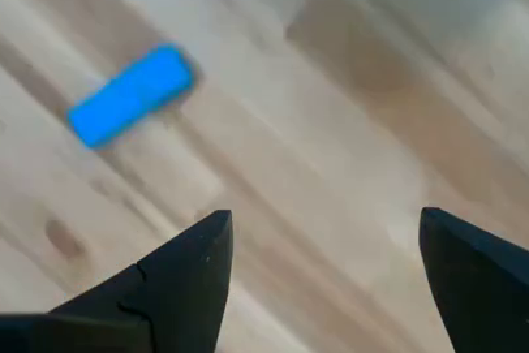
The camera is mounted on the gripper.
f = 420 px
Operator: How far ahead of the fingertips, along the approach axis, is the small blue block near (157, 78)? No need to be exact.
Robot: About 14 cm, forward only.
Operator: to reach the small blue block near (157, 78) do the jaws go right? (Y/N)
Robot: N
